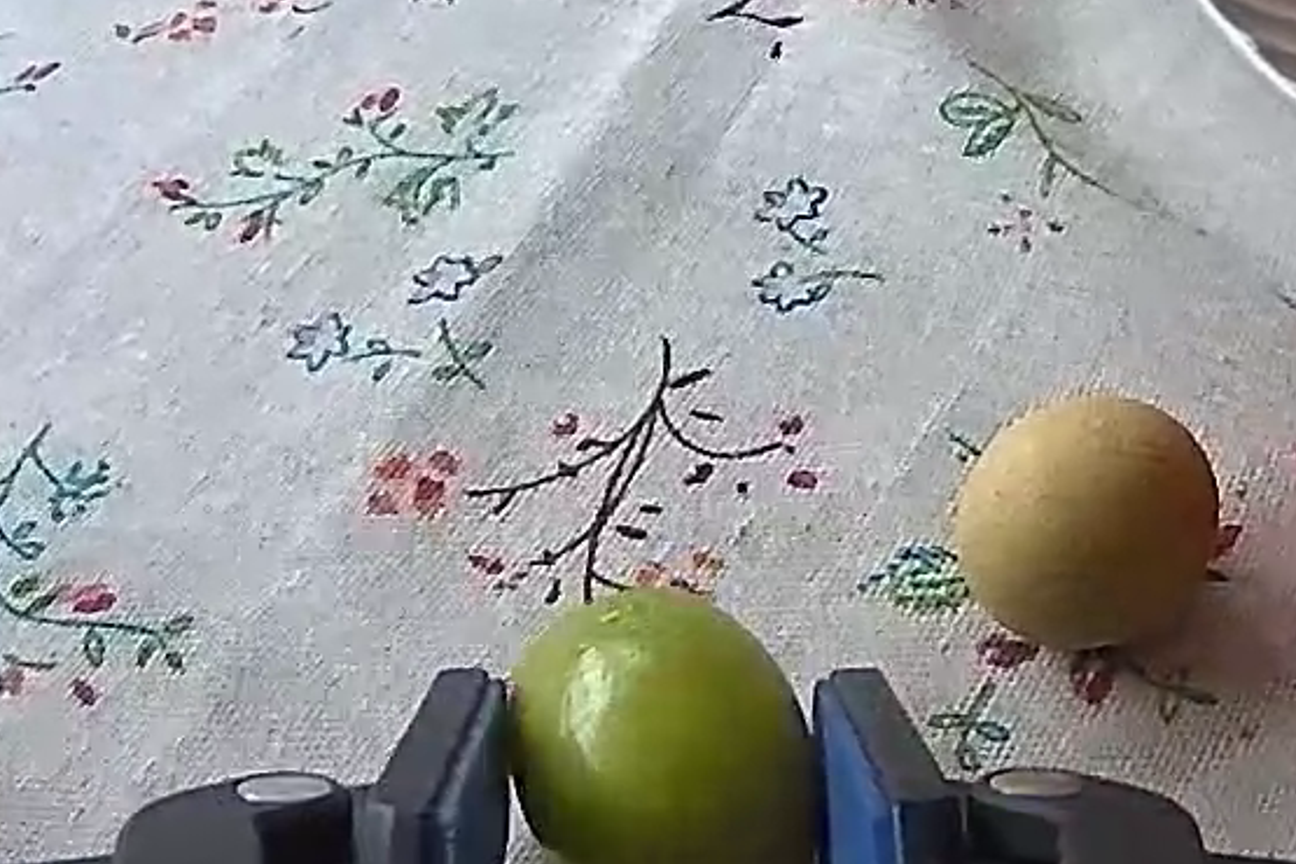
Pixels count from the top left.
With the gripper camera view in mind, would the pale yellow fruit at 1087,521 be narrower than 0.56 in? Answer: No.
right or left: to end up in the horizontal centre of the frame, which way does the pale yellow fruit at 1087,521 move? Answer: left
